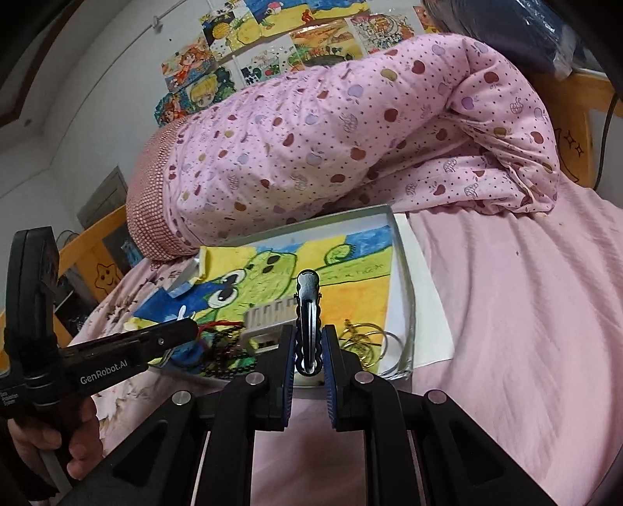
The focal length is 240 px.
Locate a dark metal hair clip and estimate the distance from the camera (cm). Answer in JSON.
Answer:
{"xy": [308, 323], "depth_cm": 12.0}

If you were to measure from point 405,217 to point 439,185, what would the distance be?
0.232 feet

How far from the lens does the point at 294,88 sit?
305mm

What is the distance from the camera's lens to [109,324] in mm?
398

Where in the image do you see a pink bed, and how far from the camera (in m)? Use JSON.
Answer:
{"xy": [506, 311], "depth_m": 0.135}

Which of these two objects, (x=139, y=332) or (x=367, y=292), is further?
(x=367, y=292)

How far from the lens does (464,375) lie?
0.396ft

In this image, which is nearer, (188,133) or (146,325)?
(146,325)

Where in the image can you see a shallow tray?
(405, 280)

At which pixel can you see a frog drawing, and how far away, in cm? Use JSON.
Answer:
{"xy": [273, 273], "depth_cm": 33.0}

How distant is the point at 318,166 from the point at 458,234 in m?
0.194

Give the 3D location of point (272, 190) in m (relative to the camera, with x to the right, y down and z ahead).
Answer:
(-0.049, -0.114, 0.323)

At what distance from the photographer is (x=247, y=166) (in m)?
0.315

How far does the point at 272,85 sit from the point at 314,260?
36.1 cm

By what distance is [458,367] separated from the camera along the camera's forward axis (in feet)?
0.419

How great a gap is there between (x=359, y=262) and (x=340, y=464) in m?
0.213

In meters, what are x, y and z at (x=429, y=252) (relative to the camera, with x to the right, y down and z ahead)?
(0.135, -0.021, 0.239)

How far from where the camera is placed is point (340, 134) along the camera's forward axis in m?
0.255

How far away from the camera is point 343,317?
21.9cm

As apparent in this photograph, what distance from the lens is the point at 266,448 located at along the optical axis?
0.132 m
